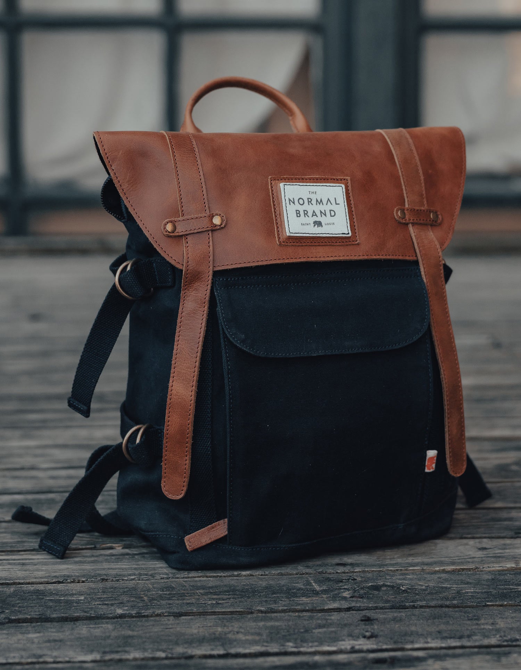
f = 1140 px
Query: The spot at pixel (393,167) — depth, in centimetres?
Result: 107.2 centimetres
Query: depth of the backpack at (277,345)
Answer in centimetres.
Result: 98.2 centimetres
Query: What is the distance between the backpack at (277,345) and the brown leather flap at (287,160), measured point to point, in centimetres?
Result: 17.6 centimetres
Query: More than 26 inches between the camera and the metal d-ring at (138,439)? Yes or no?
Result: yes
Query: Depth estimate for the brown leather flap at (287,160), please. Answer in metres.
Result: 1.033 metres
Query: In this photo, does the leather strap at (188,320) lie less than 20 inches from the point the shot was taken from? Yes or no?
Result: no
